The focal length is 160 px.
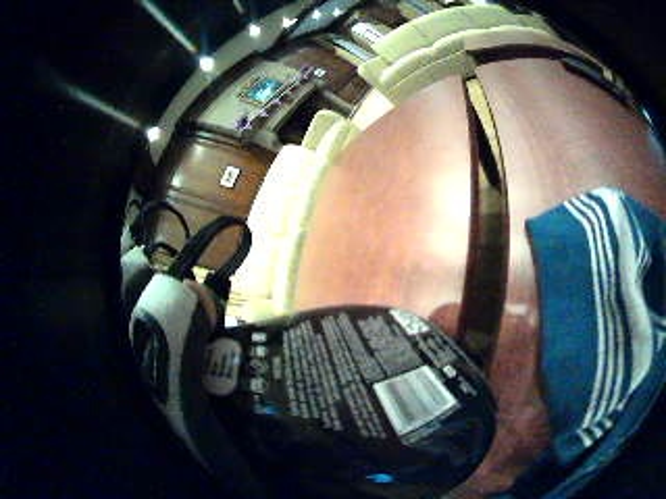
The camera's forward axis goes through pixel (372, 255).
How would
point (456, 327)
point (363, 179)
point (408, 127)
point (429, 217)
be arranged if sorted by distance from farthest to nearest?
1. point (363, 179)
2. point (408, 127)
3. point (429, 217)
4. point (456, 327)

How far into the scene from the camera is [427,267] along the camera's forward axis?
0.517 ft

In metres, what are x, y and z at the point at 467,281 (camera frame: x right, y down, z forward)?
(0.081, 0.023, 0.121)

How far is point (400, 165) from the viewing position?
0.223m

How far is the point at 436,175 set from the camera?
165 millimetres

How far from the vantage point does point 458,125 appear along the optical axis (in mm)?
149

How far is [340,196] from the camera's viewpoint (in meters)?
0.397

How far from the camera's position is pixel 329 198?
1.547 feet

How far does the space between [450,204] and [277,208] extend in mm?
1180

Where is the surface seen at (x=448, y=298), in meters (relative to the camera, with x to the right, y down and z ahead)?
(0.069, 0.039, 0.132)

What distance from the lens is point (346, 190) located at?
1.219 feet

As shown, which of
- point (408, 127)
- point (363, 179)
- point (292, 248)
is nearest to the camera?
point (408, 127)

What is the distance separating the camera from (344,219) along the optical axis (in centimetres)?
34.2

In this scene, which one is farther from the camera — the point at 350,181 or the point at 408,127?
the point at 350,181

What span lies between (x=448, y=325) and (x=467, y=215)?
0.335 ft

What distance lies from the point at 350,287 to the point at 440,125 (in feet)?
0.979

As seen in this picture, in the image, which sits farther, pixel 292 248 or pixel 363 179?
pixel 292 248

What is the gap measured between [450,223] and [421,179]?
78 mm

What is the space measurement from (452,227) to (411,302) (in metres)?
0.089

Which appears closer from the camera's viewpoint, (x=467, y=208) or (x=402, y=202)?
(x=467, y=208)

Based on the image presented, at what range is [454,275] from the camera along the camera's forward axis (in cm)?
13.2

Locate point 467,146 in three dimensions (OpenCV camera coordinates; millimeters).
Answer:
(108, -125, 138)

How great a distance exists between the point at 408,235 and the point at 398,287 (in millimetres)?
63
